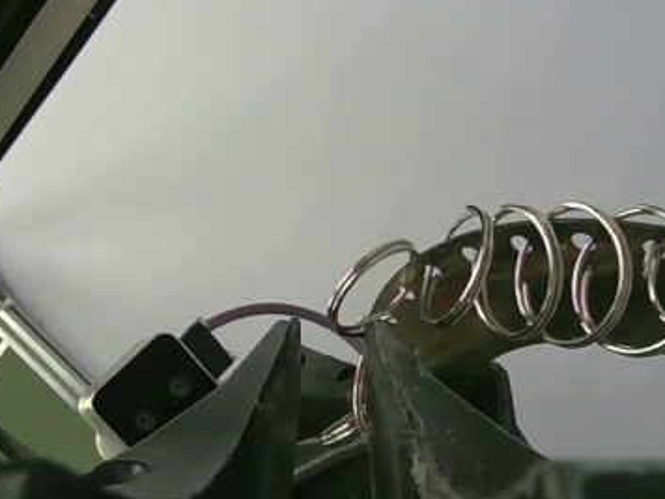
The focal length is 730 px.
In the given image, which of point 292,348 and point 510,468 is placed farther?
point 292,348

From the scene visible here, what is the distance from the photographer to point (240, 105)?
0.795m

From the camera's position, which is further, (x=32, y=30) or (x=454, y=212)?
(x=32, y=30)

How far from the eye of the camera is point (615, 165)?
0.701 m

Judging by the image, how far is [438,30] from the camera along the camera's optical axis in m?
0.732

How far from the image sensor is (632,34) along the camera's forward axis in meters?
0.686

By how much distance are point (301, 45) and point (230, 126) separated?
11.6 centimetres

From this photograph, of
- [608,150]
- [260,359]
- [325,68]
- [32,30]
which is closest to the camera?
[260,359]

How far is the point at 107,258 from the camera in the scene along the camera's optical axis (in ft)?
2.805

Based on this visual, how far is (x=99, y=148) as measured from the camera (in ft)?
2.765

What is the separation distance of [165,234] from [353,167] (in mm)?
232

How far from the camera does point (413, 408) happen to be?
9.6 centimetres

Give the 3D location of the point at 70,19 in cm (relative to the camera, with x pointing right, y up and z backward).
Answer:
(-85.7, 75.0, -237.6)

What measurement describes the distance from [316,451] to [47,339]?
76.0 cm

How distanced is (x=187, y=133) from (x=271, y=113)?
10.1cm

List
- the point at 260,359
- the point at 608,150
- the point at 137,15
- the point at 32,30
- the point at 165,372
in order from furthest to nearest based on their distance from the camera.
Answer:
the point at 32,30, the point at 137,15, the point at 608,150, the point at 165,372, the point at 260,359

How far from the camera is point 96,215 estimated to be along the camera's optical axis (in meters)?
0.853

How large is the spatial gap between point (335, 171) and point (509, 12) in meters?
0.235

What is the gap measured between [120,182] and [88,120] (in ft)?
0.266

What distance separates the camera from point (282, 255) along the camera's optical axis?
0.798m

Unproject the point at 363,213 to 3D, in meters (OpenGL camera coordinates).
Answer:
(0.032, 0.037, -0.771)

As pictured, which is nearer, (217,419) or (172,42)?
(217,419)

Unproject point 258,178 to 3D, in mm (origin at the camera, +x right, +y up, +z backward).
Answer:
(-80, 77, -797)
